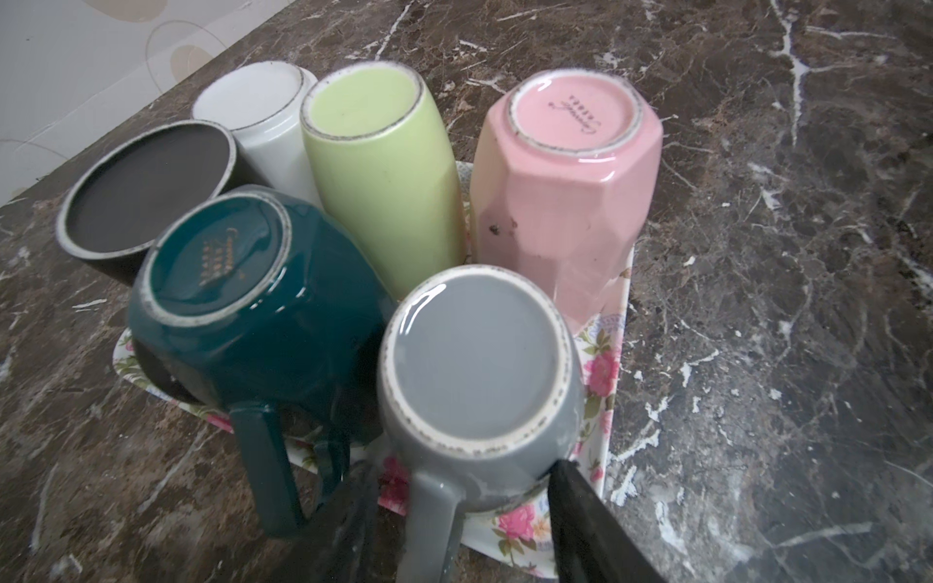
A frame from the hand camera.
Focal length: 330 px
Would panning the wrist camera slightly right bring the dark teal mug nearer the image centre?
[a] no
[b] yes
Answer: a
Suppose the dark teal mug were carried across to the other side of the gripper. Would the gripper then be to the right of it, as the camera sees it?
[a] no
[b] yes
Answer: a
